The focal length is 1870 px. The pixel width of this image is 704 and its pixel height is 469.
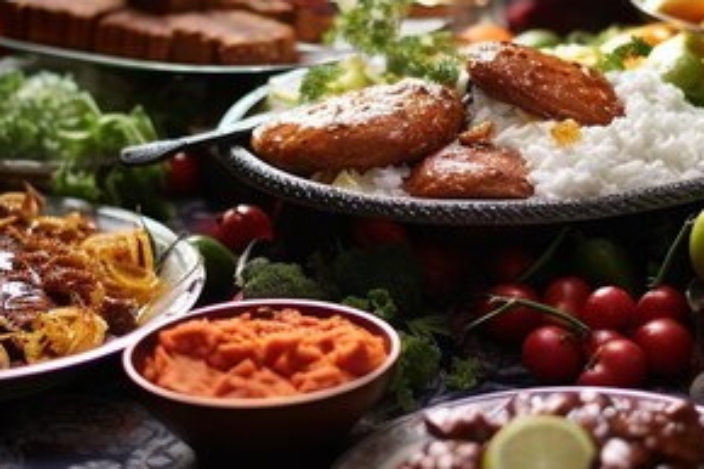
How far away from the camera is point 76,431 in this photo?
237 centimetres

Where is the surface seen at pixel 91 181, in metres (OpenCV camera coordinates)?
(-0.42, -0.09, 3.00)

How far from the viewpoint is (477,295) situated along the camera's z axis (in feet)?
8.65

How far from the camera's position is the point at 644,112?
2.74m

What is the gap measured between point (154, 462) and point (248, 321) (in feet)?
0.67

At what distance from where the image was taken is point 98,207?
9.45 ft

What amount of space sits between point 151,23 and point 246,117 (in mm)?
518

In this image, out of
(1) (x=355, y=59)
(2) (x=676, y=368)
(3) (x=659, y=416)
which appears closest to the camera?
(3) (x=659, y=416)

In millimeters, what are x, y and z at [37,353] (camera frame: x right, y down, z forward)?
(-402, 152, 2418)

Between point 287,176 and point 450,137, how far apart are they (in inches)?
9.9

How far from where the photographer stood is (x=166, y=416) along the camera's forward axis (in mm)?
2162

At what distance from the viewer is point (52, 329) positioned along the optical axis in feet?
8.06

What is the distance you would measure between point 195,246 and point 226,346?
50 centimetres

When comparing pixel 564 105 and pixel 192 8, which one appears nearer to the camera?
pixel 564 105

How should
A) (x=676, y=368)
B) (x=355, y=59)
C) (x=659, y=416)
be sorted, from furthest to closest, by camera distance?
(x=355, y=59), (x=676, y=368), (x=659, y=416)

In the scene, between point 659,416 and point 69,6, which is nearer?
point 659,416

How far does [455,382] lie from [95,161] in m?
0.93

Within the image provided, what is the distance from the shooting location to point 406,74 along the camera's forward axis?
2981 millimetres

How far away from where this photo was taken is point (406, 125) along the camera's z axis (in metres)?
2.68

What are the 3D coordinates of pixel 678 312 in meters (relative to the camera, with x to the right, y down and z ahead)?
(0.43, 0.10, 2.48)

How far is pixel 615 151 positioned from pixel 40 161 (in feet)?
3.33

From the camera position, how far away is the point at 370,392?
2.16 m

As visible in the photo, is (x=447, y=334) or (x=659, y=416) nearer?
(x=659, y=416)
